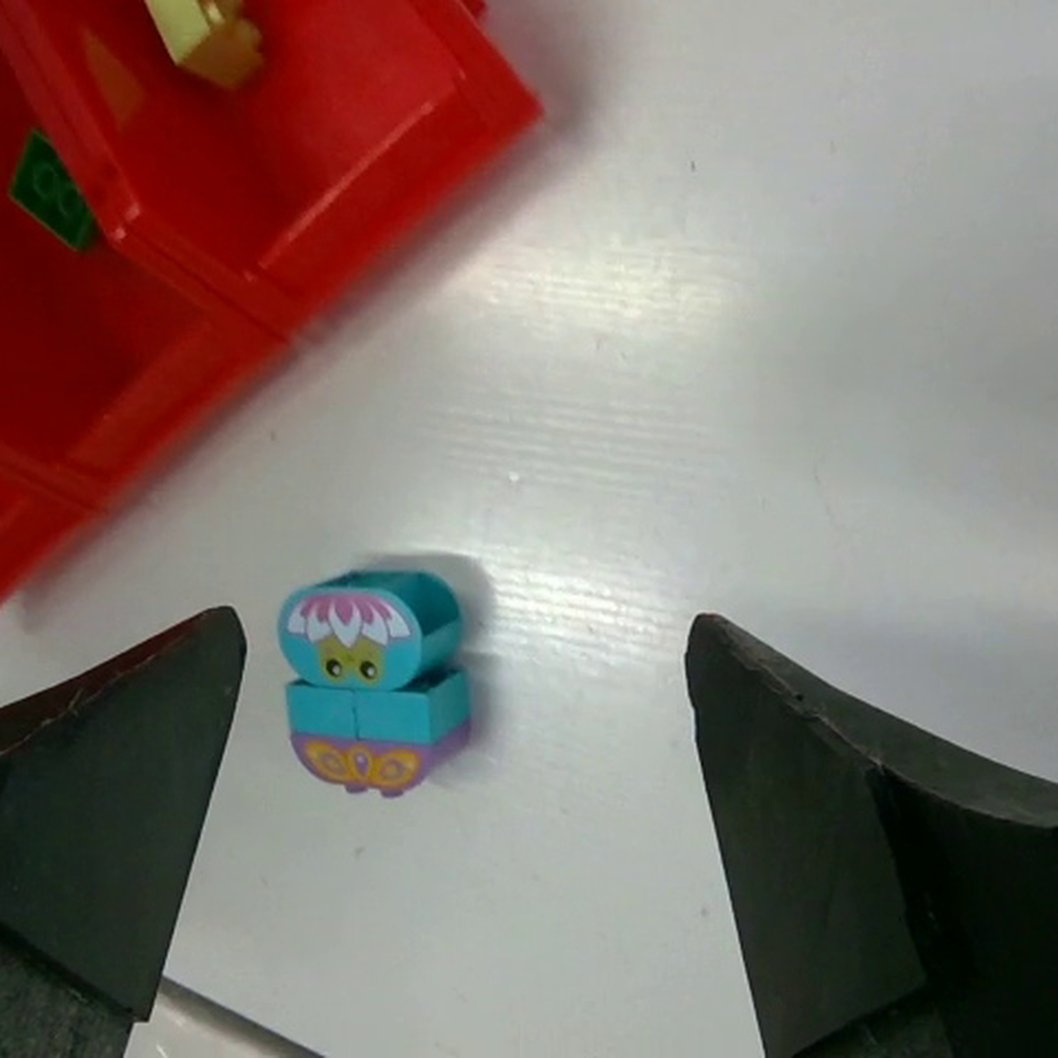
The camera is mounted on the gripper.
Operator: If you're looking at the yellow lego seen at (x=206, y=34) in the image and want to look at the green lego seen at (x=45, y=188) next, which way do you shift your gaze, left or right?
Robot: left
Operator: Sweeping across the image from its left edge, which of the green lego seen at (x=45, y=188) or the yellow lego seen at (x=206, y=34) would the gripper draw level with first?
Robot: the green lego
